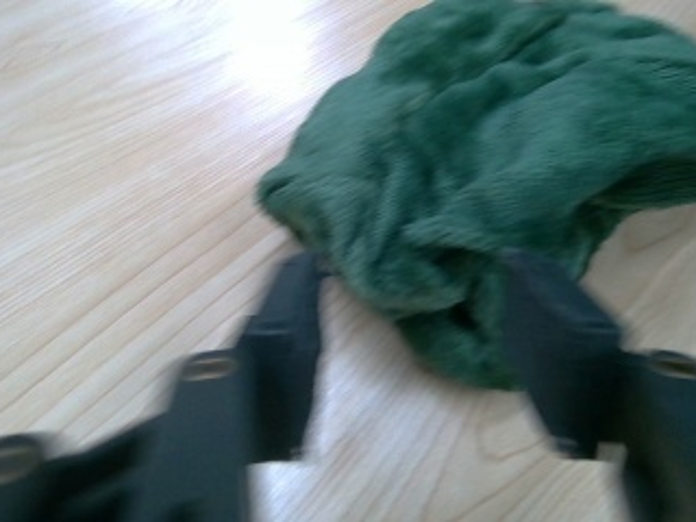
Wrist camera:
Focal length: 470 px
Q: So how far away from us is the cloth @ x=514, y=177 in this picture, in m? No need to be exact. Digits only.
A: 0.12
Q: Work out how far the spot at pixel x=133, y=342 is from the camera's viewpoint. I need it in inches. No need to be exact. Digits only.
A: 7
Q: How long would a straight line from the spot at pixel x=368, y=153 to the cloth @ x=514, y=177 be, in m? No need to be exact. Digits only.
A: 0.04
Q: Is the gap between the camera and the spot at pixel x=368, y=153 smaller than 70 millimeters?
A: no
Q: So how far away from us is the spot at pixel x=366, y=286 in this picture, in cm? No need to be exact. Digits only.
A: 13
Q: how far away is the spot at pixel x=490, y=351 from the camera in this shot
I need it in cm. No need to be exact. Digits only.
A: 13
